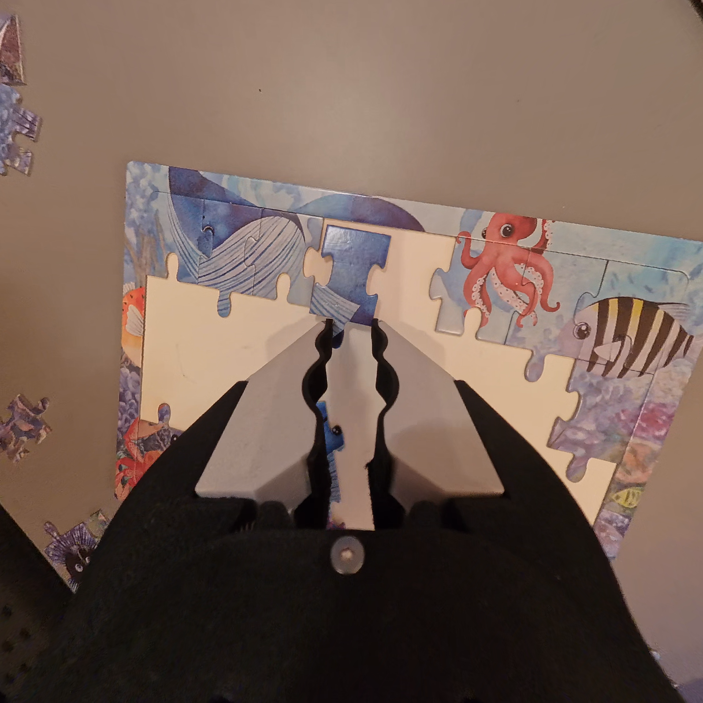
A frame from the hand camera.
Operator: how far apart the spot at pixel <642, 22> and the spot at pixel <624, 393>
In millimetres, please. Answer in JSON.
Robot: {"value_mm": 158}
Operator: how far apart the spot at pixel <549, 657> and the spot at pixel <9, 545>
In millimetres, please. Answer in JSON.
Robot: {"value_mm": 351}
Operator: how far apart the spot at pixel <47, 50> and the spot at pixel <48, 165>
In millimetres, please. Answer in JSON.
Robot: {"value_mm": 59}
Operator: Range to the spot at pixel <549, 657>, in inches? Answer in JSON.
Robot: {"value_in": 1.6}
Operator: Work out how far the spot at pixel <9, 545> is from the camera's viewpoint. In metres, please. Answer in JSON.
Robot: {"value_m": 0.220}
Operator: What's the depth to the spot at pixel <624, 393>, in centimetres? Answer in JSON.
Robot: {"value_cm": 14.4}
